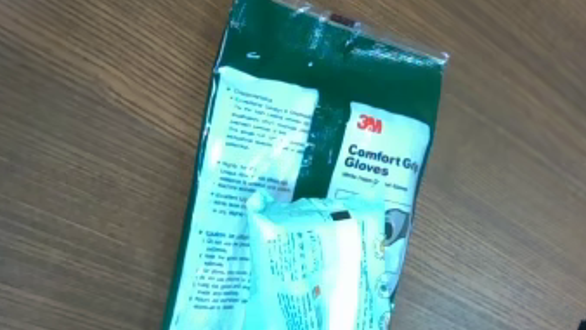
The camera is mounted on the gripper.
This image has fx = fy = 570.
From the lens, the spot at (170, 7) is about 26.7 cm away.
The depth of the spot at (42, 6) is 24.4 cm.
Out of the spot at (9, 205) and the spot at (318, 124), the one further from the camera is the spot at (318, 124).
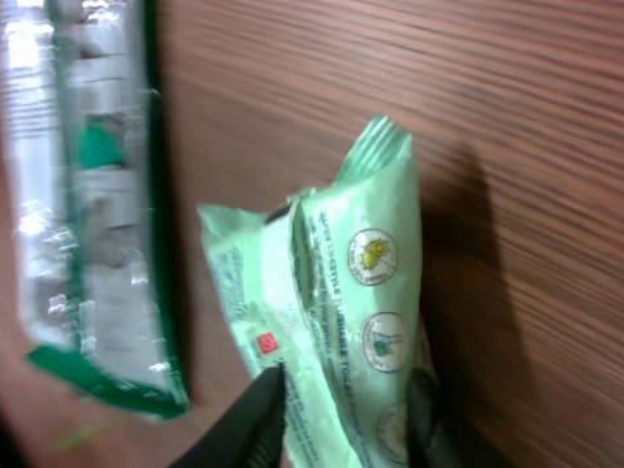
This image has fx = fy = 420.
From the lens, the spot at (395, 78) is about 12.1 cm away.
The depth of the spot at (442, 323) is 12.2 cm.
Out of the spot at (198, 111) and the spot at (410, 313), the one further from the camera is the spot at (198, 111).
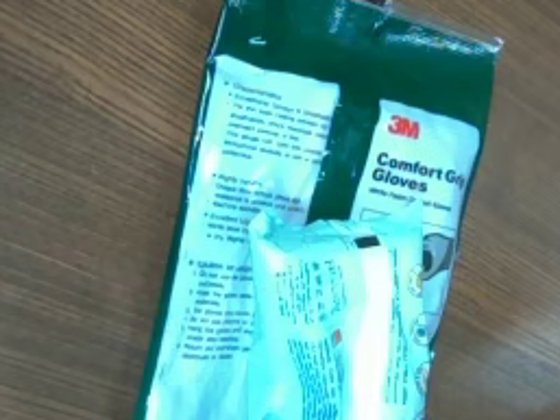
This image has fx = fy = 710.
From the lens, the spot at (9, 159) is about 25.4 cm away.
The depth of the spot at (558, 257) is 35.4 cm.
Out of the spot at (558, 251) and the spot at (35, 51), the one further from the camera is the spot at (558, 251).
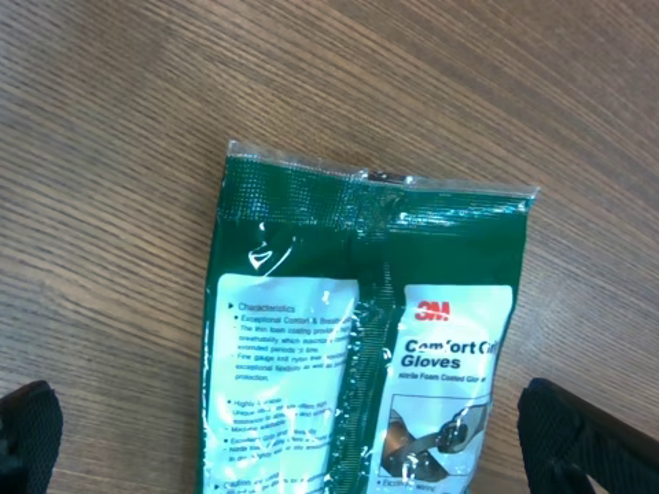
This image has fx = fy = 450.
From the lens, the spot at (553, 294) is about 22.1 cm away.
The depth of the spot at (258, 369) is 15.9 cm.
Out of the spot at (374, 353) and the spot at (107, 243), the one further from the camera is the spot at (374, 353).
